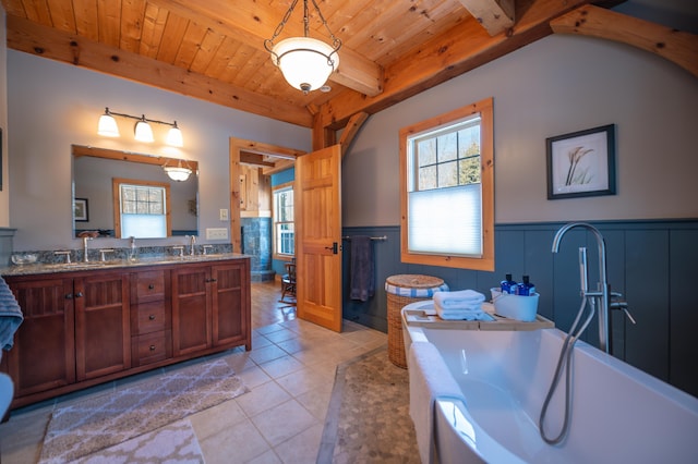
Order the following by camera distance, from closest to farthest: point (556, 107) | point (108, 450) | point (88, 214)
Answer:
point (108, 450), point (556, 107), point (88, 214)

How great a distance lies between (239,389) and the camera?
2.11 m

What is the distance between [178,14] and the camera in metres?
1.98

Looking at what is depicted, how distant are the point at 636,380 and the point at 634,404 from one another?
0.09m

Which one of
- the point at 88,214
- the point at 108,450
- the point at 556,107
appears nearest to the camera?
the point at 108,450

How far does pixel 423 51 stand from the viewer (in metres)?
2.66

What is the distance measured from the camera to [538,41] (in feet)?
6.98

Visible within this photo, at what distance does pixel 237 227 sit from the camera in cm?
325

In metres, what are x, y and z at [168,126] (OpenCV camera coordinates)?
(-1.77, -1.03, 2.86)

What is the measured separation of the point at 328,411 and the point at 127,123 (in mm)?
2957

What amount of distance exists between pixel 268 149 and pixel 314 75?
200 cm

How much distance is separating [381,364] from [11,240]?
3003 mm

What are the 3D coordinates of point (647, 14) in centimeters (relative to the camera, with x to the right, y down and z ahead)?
(174, -127, 170)

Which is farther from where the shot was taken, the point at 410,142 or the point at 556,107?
the point at 410,142

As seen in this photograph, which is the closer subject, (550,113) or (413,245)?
(550,113)

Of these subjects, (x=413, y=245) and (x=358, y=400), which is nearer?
(x=358, y=400)

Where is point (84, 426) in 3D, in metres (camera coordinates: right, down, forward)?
(-1.55, 1.14, 1.71)

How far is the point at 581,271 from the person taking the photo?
4.42ft

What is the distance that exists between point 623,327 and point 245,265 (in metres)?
2.84

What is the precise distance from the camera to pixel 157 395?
2.02 metres

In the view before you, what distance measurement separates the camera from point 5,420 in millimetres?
1734

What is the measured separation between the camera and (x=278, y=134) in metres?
3.66

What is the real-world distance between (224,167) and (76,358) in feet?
6.71
